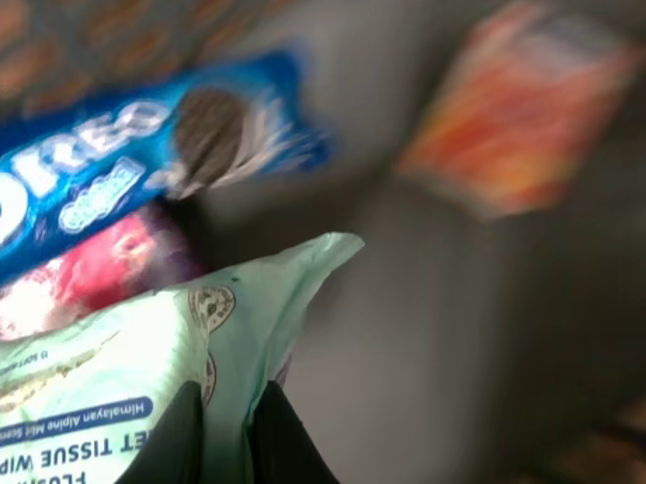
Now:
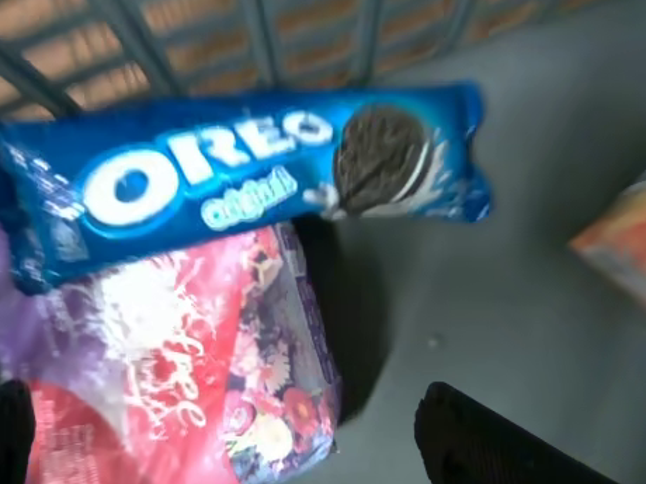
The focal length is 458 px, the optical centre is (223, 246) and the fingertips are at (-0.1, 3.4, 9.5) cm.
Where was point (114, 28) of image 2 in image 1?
out of view
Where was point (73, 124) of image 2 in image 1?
out of view
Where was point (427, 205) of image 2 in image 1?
[275, 159]
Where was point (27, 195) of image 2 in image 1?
out of view
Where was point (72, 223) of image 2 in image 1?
out of view
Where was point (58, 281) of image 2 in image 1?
out of view
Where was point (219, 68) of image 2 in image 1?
[47, 80]
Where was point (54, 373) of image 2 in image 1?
out of view
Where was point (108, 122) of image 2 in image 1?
out of view
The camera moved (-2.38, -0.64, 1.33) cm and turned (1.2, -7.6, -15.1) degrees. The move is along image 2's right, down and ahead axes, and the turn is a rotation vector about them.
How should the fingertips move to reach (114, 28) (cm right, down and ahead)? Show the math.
In image 1: out of view, so can't triangulate
Depth ≈ 12.6 cm
Right of the camera = (x - centre x) · depth / focal length = (114 - 223) · 12.6 / 458 = -3.0 cm
Down from the camera = (y - centre y) · depth / focal length = (28 - 246) · 12.6 / 458 = -6.0 cm
From the fingertips = (right, down, depth) - fingertips = (-3.0, -6.0, 12.6) - (-0.1, 3.4, 9.5) = (-2.9, -9.4, 3.1) cm
If I closed now, would that point be between the fingertips? no
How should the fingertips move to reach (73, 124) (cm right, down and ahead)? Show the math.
In image 1: out of view, so can't triangulate
Depth ≈ 14.7 cm
Right of the camera = (x - centre x) · depth / focal length = (73 - 223) · 14.7 / 458 = -4.8 cm
Down from the camera = (y - centre y) · depth / focal length = (124 - 246) · 14.7 / 458 = -3.9 cm
From the fingertips = (right, down, depth) - fingertips = (-4.8, -3.9, 14.7) - (-0.1, 3.4, 9.5) = (-4.7, -7.3, 5.2) cm
If I closed now, would that point be between the fingertips? no
